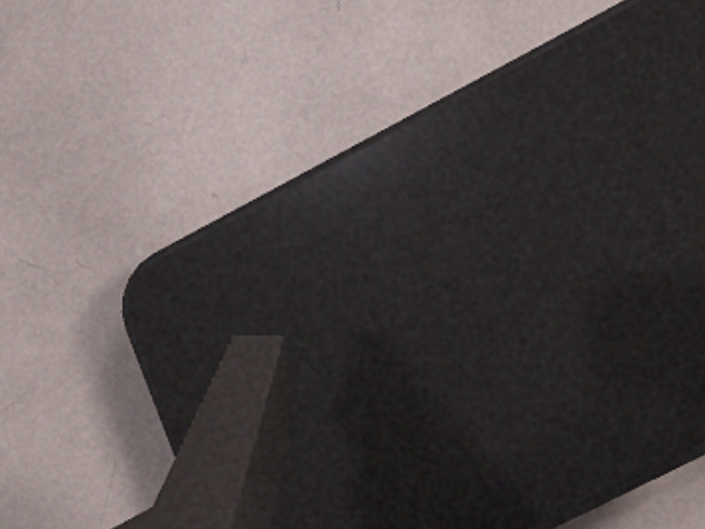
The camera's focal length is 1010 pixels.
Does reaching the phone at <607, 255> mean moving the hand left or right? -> right
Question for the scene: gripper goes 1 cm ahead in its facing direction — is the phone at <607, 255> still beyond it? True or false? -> true
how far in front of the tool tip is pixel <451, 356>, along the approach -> ~19 mm
